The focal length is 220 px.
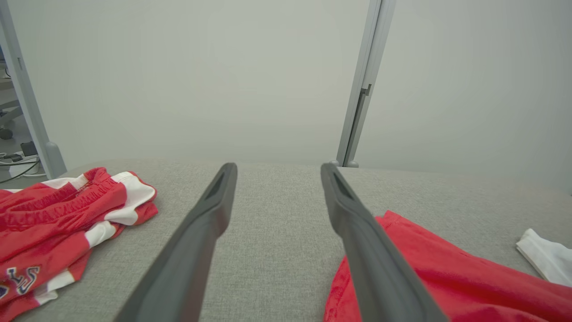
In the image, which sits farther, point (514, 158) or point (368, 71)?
point (514, 158)

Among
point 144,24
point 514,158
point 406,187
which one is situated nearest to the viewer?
point 406,187

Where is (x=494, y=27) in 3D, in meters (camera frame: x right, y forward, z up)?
(0.597, 0.594, 0.370)

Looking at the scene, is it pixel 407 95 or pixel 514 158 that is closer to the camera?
pixel 407 95

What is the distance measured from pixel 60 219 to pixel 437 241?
0.41 m

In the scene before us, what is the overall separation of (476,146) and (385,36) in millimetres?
522

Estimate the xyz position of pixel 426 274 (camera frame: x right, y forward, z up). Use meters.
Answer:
(0.135, 0.207, -0.113)

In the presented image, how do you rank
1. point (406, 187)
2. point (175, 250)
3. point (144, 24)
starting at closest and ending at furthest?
point (175, 250), point (406, 187), point (144, 24)

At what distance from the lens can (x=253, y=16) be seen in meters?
0.57

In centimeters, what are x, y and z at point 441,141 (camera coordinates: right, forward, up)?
(53.9, 74.9, 5.1)

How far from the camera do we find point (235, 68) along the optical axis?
626 mm

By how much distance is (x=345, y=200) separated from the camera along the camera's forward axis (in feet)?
0.27

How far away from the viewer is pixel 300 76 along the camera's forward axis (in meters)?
0.64

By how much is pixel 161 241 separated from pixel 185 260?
0.716 feet

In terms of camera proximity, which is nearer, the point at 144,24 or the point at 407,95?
the point at 144,24

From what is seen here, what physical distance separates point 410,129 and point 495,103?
282 mm

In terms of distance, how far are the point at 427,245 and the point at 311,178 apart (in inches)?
8.05

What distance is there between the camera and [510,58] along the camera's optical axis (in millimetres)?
630

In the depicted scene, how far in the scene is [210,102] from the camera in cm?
66.6

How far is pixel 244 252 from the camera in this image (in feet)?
0.78

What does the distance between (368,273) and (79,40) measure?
850 mm

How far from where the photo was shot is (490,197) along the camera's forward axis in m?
0.40

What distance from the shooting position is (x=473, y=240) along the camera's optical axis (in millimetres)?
280
